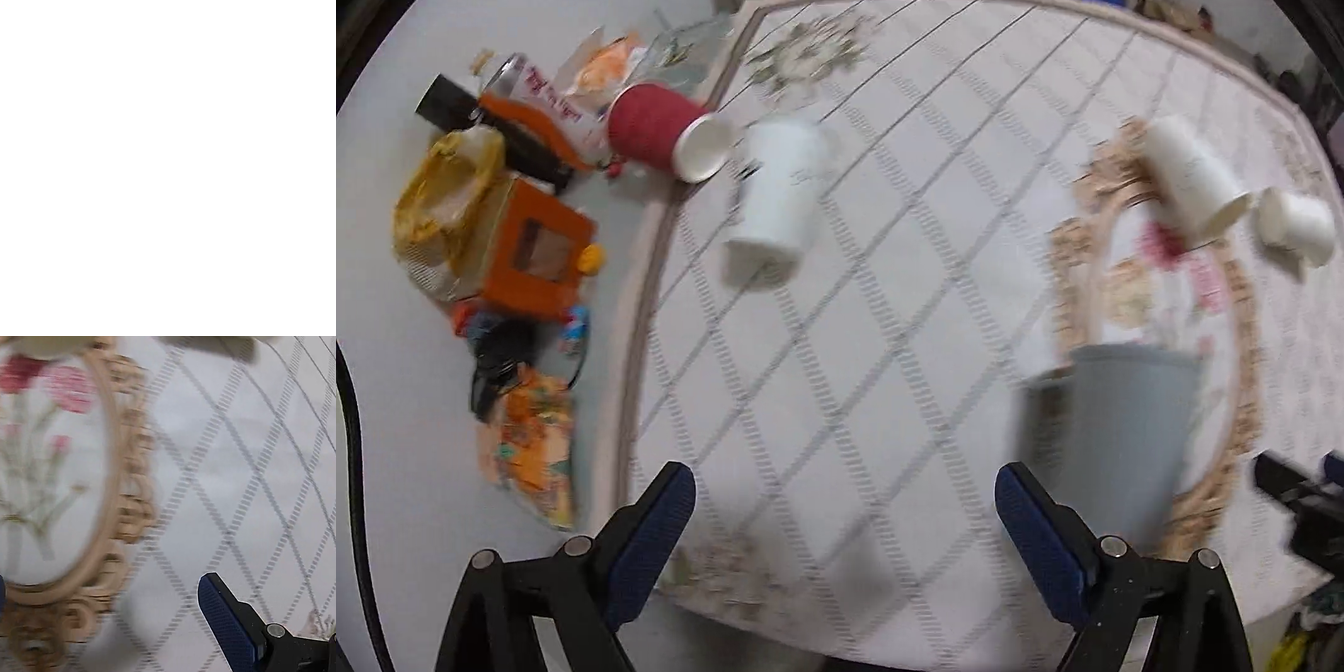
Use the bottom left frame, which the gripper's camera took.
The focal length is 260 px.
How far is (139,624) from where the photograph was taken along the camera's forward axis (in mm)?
206

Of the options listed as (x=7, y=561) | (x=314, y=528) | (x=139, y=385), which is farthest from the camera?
(x=314, y=528)

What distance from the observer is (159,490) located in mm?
208

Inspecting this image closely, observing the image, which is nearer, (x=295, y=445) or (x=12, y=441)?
(x=12, y=441)

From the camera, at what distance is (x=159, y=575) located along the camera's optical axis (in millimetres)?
209

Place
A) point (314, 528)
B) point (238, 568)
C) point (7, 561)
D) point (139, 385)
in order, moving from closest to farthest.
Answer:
point (7, 561)
point (139, 385)
point (238, 568)
point (314, 528)

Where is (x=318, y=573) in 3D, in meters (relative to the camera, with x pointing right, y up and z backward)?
(0.171, -0.074, -0.250)

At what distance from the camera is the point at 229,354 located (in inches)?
8.85

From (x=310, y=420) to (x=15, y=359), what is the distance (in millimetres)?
299

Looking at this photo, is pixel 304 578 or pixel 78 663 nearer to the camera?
pixel 78 663

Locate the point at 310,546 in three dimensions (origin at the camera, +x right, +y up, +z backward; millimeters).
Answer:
(153, -42, -245)

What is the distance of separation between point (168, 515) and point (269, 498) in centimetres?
9.9

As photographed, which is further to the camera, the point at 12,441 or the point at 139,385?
the point at 139,385

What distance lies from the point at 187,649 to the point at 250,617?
6.29 inches

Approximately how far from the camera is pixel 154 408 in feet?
0.679

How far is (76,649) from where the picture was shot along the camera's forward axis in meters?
0.193

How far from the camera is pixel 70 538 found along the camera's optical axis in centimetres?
19.2

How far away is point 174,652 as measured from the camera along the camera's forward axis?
213 mm

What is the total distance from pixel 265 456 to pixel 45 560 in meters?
0.211

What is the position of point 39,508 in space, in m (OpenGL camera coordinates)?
(-0.099, -0.003, -0.186)

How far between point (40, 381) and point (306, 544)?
0.963 feet

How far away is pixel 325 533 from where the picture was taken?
9.87 inches
